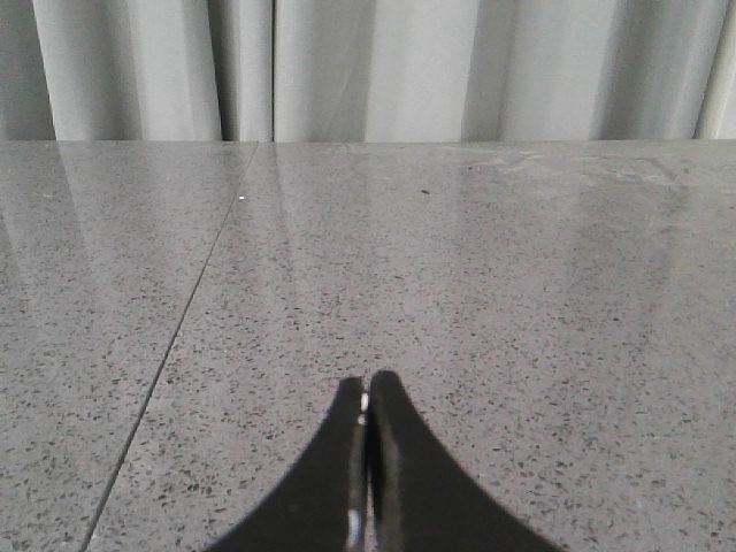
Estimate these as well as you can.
The vector from the surface at (155, 503) to the surface at (462, 96) has a length of 58.3 cm.
The vector from the surface at (94, 530) to the surface at (212, 263) has a length of 20.3 cm.
The vector from the surface at (442, 500) to the surface at (610, 173) has a length of 57.8 cm.
From the camera's viewpoint, the farther of the surface at (155, 503) and the surface at (442, 500) is the surface at (155, 503).
